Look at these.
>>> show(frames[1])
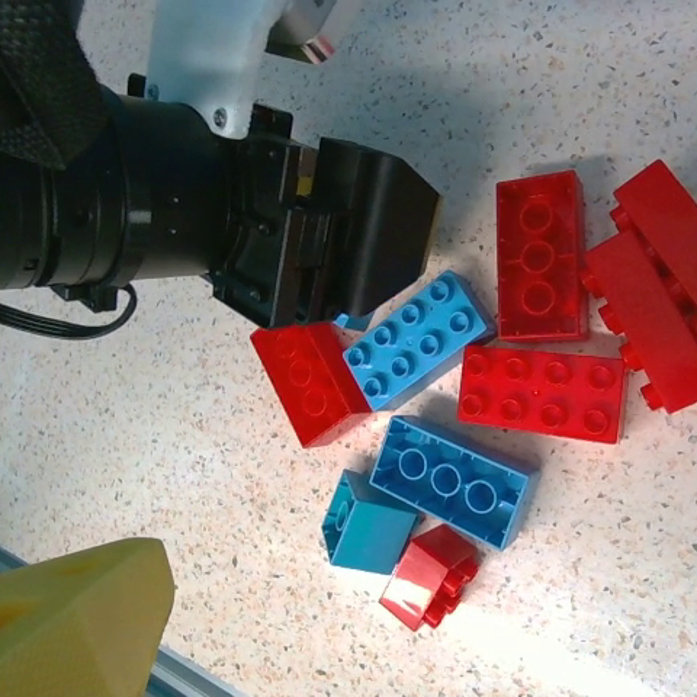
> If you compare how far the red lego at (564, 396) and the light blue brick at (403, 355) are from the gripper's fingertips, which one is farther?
The light blue brick
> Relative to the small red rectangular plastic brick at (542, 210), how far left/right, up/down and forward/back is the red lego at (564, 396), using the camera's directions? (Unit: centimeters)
Right by 0.7 cm; down by 7.2 cm; back by 0.6 cm
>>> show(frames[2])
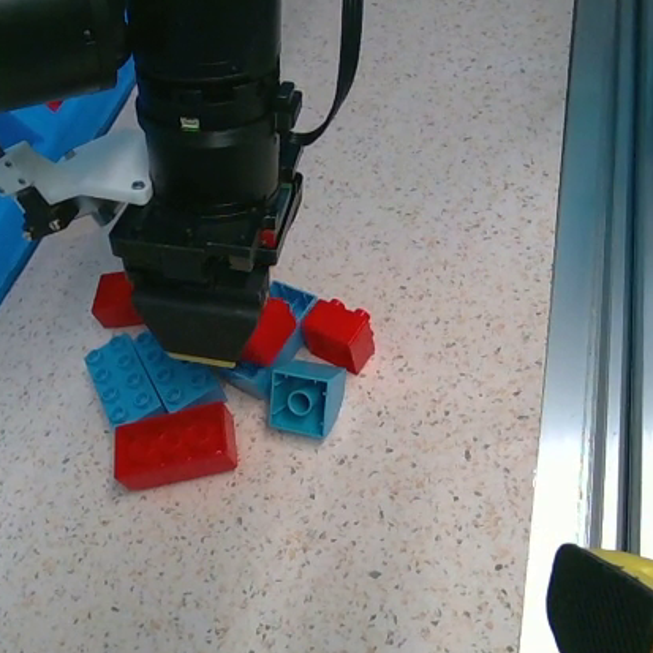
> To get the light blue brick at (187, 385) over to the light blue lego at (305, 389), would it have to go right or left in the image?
Right
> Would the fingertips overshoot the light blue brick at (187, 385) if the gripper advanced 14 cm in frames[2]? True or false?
False
